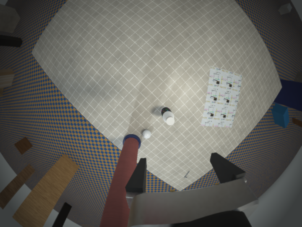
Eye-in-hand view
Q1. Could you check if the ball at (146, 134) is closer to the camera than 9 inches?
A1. no

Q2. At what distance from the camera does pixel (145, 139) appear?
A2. 0.599 meters

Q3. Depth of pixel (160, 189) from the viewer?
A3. 1.653 meters

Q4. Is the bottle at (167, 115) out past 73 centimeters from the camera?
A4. no

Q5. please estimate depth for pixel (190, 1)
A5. 0.407 meters

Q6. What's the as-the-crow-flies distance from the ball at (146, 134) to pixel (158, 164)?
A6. 0.222 meters

